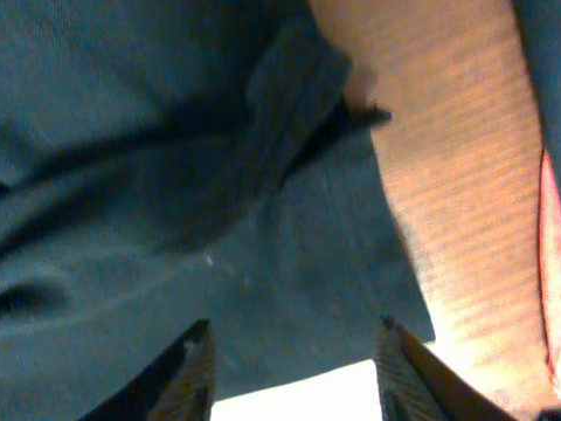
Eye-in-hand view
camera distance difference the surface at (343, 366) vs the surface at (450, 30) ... 5 cm
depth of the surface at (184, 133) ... 13 cm
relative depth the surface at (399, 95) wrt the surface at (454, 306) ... -3 cm
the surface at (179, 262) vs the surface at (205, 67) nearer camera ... the surface at (205, 67)
